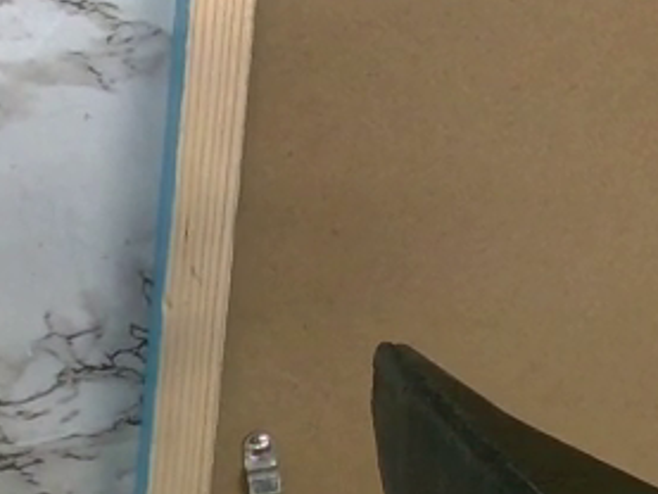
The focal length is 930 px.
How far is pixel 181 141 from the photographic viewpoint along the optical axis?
0.20 metres

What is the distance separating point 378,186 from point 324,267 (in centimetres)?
2.3

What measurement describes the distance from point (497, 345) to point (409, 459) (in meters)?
0.12

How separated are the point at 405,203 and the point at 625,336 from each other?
2.72 inches

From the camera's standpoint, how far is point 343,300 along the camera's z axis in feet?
0.74

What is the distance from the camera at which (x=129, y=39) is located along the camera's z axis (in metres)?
0.21

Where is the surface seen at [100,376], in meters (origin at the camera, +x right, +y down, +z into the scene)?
(-0.056, 0.032, 0.222)

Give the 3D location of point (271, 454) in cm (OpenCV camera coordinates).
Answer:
(-1.4, 5.1, 22.8)

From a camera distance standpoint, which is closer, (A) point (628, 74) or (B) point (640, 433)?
(A) point (628, 74)

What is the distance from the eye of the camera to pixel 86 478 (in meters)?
0.23

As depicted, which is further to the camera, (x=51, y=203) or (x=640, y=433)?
(x=640, y=433)

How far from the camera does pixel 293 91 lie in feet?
0.70

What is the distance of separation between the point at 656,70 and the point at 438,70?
55 millimetres

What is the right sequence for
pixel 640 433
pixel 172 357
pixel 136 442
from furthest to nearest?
pixel 640 433, pixel 136 442, pixel 172 357

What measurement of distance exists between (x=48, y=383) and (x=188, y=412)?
3.7cm

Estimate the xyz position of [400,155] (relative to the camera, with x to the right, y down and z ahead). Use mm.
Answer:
(16, -21, 222)

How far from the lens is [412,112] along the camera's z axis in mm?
221

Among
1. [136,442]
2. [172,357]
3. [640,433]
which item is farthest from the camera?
[640,433]

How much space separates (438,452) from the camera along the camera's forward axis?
0.376 ft

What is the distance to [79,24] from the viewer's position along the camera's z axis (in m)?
0.20

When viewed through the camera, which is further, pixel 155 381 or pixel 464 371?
pixel 464 371

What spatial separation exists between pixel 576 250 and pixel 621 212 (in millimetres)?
14

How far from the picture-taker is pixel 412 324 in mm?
231
